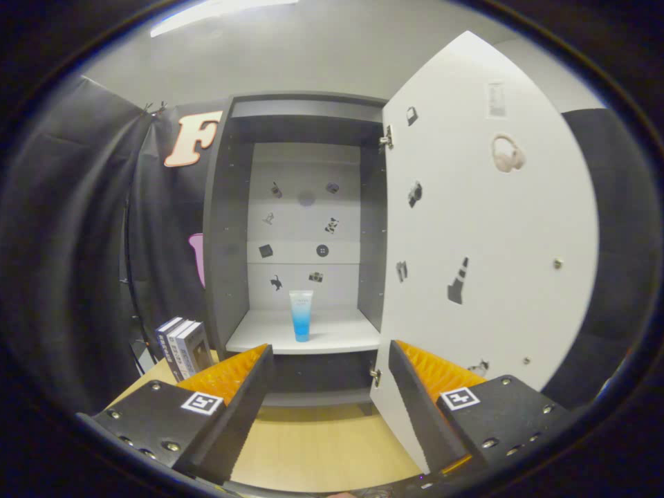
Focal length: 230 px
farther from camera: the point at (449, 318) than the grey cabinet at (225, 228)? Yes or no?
No

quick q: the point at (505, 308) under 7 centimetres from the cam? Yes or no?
No

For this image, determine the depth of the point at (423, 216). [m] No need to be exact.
From the lens, the point at (423, 216) is about 0.32 metres away.

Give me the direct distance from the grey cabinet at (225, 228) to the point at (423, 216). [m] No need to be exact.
The point at (423, 216) lies at a distance from the grey cabinet at (225, 228) of about 0.39 metres.

